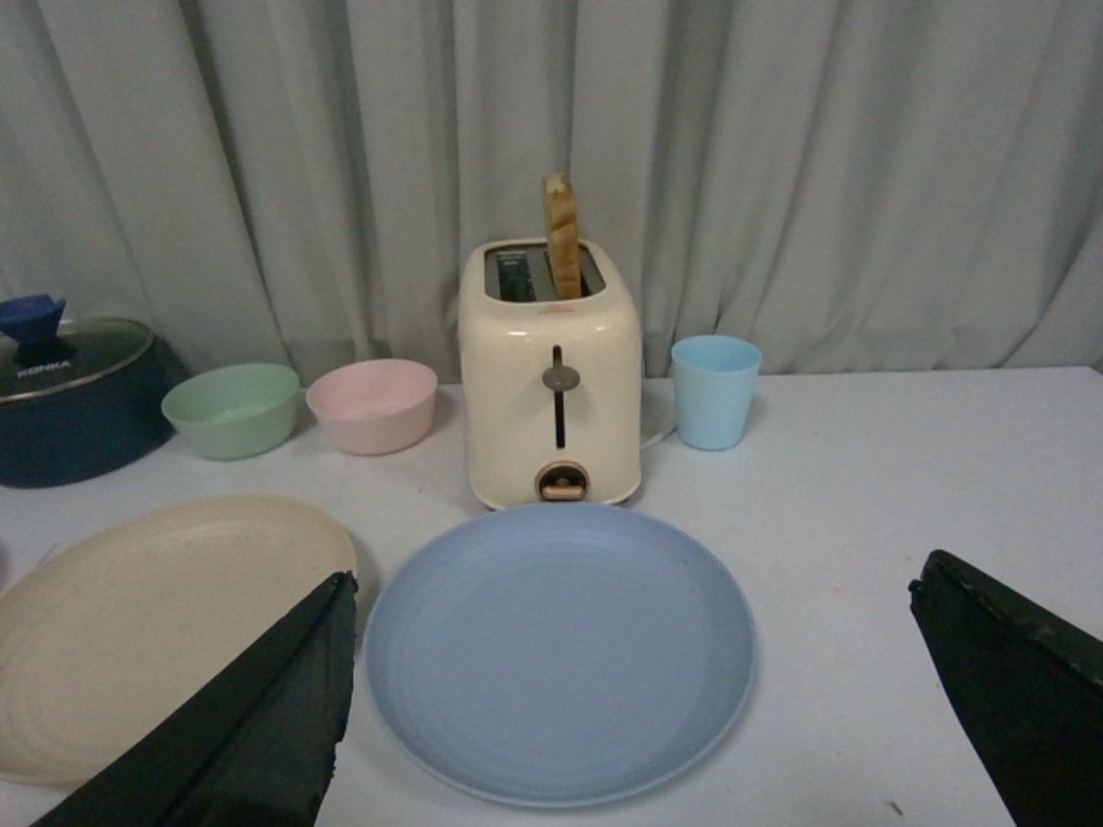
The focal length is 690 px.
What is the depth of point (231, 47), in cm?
54.5
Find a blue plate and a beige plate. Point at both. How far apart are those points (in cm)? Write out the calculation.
Blue plate: at (560, 650), depth ≈ 41.0 cm
Beige plate: at (116, 629), depth ≈ 43.6 cm
Difference in the image plane ≈ 28.5 cm
Depth difference = 43.6 − 41.0 = 2.6 cm
Straight-line distance = √(difference in the image plane² + depth difference²) = √(28.5² + 2.6²) = 28.6 cm
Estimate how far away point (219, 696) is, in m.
0.073
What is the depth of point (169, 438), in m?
0.644
